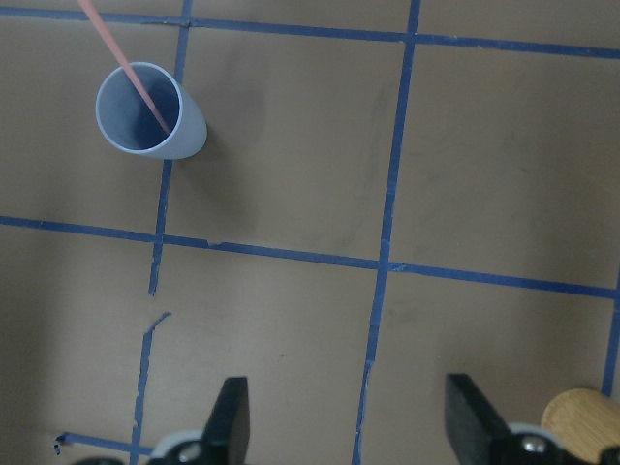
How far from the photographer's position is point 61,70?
50.4 cm

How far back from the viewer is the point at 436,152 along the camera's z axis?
0.464m

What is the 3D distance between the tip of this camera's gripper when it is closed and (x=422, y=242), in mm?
328

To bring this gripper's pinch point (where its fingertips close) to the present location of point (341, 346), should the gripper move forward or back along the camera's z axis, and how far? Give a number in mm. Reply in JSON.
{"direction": "forward", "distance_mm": 318}

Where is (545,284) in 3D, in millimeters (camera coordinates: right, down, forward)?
(235, 56, 457)

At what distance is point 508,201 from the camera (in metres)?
0.459

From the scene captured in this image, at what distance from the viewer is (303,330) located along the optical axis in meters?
0.481

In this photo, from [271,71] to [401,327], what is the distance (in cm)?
30.6

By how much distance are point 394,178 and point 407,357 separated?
7.44 inches

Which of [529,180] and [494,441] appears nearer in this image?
[494,441]

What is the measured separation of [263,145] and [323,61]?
109 millimetres

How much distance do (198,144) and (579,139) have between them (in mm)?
389

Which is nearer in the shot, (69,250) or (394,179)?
(394,179)

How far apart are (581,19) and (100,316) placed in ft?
1.967

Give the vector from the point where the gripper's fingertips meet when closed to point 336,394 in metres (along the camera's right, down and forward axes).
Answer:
(0.012, 0.117, 0.320)

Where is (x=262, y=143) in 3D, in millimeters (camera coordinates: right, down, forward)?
(-58, -92, 482)

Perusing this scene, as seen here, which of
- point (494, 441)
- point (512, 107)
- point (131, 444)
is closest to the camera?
point (494, 441)

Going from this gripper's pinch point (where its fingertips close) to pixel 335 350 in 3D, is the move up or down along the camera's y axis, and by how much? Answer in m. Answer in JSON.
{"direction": "down", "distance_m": 0.069}

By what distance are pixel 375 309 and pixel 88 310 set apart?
321mm

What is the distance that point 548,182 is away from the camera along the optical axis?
0.455 m

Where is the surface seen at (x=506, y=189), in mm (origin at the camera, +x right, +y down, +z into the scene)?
(195, -41, 459)

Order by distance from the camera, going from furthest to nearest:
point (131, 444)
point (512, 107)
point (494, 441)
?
point (131, 444) > point (512, 107) > point (494, 441)

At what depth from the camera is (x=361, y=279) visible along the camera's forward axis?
0.475 metres

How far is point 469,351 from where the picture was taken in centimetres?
46.5

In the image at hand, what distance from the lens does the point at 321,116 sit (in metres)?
0.475

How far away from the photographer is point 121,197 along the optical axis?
0.499 meters

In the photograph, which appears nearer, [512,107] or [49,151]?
[512,107]
